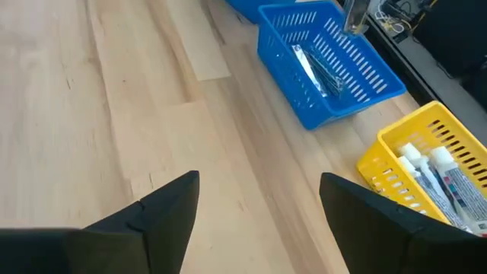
Input: With y pointing up, when moving the mouse from the white cap at (408, 151) to the white toothpaste tube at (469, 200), is the vertical offset negative or positive?
[a] negative [b] positive
Output: a
Input: The white cap at (408, 151) should sit in the middle of the final image. Trimming is not allowed, only adding canvas: which side, right or left?
[a] left [b] right
Output: b
Input: With y measured upward from the image's bottom edge, which of the white cap at (408, 151) or the white toothpaste tube comes first when sorting by y descending?
[a] the white toothpaste tube [b] the white cap
Output: b
